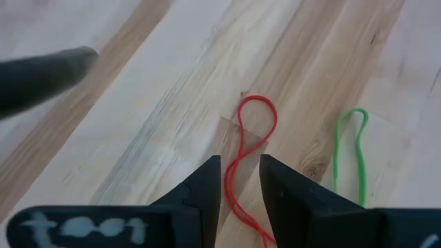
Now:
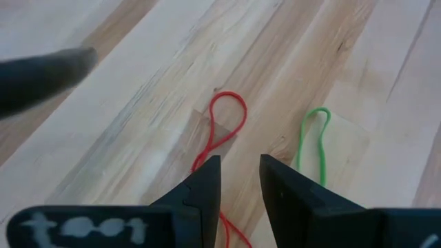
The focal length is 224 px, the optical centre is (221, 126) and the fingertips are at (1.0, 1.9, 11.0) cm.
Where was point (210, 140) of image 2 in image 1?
[241, 147]
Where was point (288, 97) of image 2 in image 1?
[319, 98]
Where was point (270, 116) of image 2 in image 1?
[302, 120]
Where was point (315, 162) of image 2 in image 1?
[354, 166]
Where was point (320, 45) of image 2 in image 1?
[350, 39]
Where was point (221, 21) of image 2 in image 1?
[242, 20]
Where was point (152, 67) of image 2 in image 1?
[175, 73]
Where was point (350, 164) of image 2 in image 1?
[391, 167]
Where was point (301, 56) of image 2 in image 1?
[331, 53]
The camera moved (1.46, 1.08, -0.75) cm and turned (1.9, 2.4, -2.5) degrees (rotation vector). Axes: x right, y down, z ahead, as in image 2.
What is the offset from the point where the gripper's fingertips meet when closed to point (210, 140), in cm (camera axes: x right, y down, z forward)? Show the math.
Same point in image 1: (241, 147)
Lens distortion: small
Corrected for the turn = (241, 147) rotated by (-1.9, -2.4, 2.5) degrees = (231, 155)
Shift in x = 231 - 210 = 21 px
Pixels from centre = 231 - 221 = 10 px
Depth = (focal length * move right - pixels from centre * move ahead) / shift = (224 * 1.46 - 10 * (-0.75)) / 21 = (327.04 - (-7.5)) / 21 = 334.54 / 21 = 15.9 cm
Right of the camera = (x - centre x) * depth / focal length = (210 - 221) * 15.9 / 224 = -0.8 cm
Down from the camera = (y - centre y) * depth / focal length = (140 - 126) * 15.9 / 224 = 1.0 cm
From the fingertips = (right, down, depth) - fingertips = (-0.8, 1.0, 15.9) - (1.0, 1.9, 11.0) = (-1.8, -0.9, 4.9) cm
Would closing now pinch that exact spot? no
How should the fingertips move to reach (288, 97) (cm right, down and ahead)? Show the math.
Same point in image 1: (319, 98)
Lens distortion: small
Corrected for the turn = (319, 98) rotated by (-1.9, -2.4, 2.5) degrees = (309, 110)
Shift in x = 309 - 288 = 21 px
Pixels from centre = 309 - 221 = 88 px
Depth = (focal length * move right - pixels from centre * move ahead) / shift = (224 * 1.46 - 88 * (-0.75)) / 21 = (327.04 - (-66)) / 21 = 393.04 / 21 = 18.7 cm
Right of the camera = (x - centre x) * depth / focal length = (288 - 221) * 18.7 / 224 = 5.6 cm
Down from the camera = (y - centre y) * depth / focal length = (97 - 126) * 18.7 / 224 = -2.4 cm
From the fingertips = (right, down, depth) - fingertips = (5.6, -2.4, 18.7) - (1.0, 1.9, 11.0) = (4.6, -4.3, 7.7) cm
Would closing now pinch that exact spot? no
